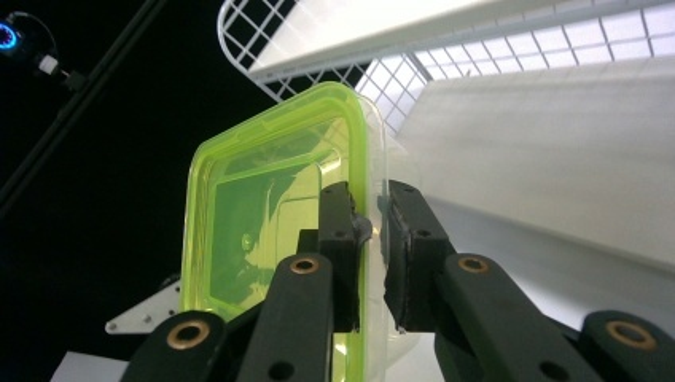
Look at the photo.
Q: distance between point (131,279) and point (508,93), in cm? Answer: About 119.9 cm apart.
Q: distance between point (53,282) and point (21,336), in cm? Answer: About 17.9 cm apart.
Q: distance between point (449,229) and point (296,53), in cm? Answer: About 20.3 cm apart.
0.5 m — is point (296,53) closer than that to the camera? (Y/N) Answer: Y
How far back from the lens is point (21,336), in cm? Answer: Depth: 100.8 cm.
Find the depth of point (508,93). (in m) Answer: Maybe 0.336 m.
